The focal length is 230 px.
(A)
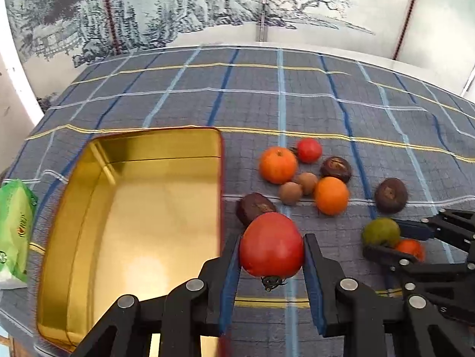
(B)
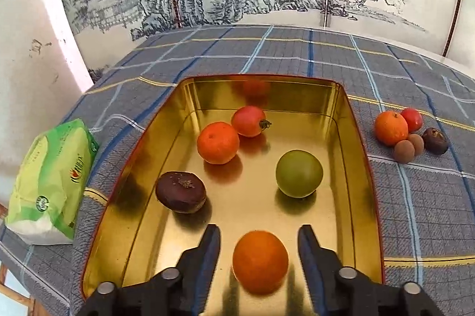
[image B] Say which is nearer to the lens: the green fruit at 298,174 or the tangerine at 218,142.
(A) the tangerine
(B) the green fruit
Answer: B
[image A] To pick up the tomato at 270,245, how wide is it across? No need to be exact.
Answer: 3 centimeters
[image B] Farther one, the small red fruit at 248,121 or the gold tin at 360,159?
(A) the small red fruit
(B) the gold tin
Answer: A
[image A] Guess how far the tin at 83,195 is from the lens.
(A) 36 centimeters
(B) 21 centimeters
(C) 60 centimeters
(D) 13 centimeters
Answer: B
